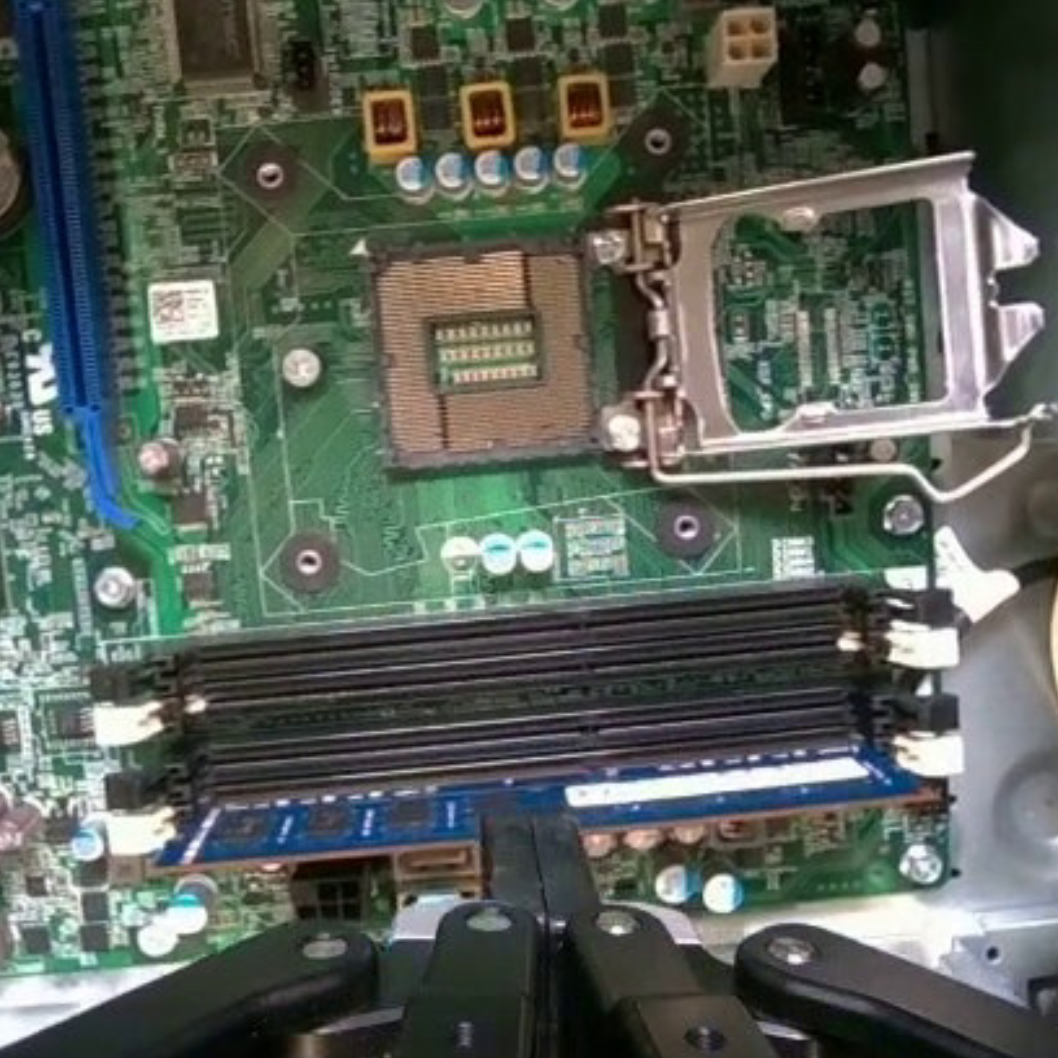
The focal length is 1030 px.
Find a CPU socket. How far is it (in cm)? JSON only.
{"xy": [481, 351], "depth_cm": 20.0}
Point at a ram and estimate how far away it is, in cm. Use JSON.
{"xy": [403, 823], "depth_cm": 18.5}
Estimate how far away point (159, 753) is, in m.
0.20
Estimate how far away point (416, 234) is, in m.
0.20
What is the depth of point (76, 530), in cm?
20.3
